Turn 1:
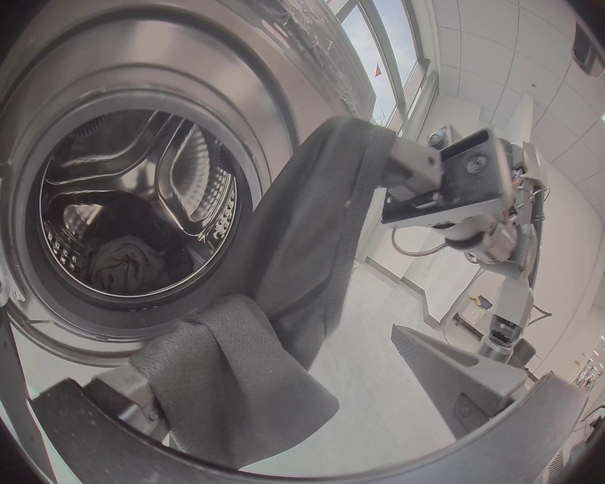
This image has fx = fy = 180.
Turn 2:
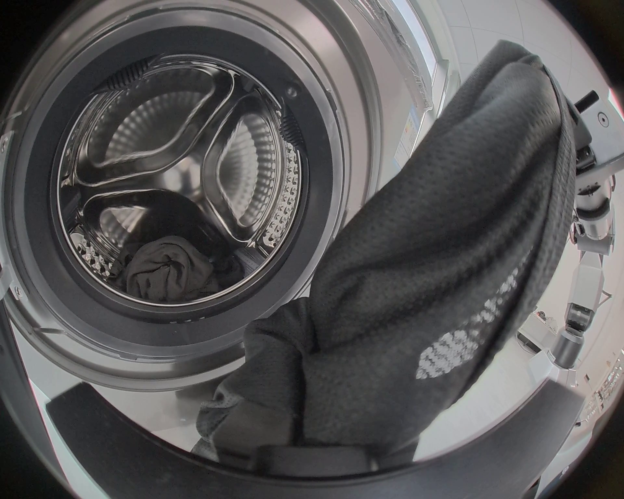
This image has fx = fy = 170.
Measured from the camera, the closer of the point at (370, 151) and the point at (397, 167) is the point at (370, 151).
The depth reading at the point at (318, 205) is 20.9cm.
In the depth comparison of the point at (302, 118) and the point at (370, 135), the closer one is the point at (302, 118).
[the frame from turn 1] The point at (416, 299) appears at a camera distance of 202.6cm.
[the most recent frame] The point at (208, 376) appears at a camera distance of 18.2cm.
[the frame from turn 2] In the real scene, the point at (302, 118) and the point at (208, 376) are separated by 34.3cm, point to point.
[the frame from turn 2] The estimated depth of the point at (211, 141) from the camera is 29.0cm.
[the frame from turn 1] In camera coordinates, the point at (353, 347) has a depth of 80.8cm.
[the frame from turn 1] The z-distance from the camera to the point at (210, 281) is 30.4cm.
